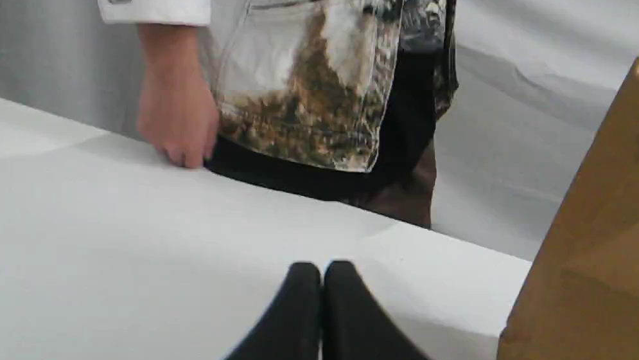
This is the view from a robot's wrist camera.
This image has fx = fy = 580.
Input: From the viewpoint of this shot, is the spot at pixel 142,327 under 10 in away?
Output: nope
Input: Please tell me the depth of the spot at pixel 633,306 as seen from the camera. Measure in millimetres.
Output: ~345 mm
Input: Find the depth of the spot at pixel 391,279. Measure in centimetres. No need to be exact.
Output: ~56 cm
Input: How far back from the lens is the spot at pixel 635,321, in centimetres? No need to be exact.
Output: ~35 cm
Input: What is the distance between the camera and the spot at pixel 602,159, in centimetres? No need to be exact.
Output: ~39 cm
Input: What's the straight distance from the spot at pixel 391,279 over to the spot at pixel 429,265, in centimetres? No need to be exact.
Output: ~6 cm
